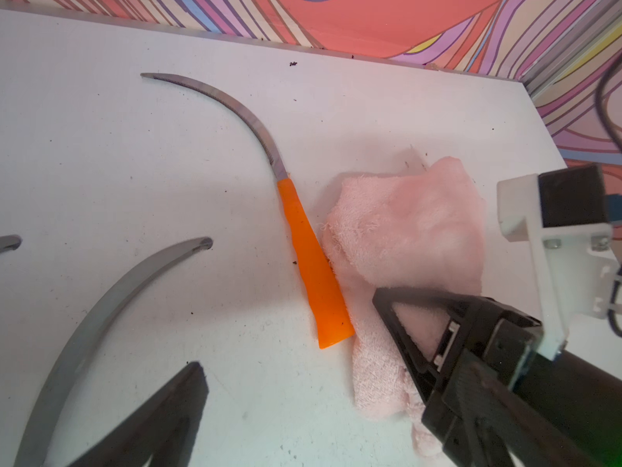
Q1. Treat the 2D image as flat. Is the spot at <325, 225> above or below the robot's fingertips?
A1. above

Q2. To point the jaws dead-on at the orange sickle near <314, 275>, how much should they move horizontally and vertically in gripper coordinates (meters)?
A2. 0.013 left, 0.047 down

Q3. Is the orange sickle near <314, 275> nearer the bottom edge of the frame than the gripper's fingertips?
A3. no

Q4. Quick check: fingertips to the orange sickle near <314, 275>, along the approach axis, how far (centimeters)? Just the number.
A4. 12.3

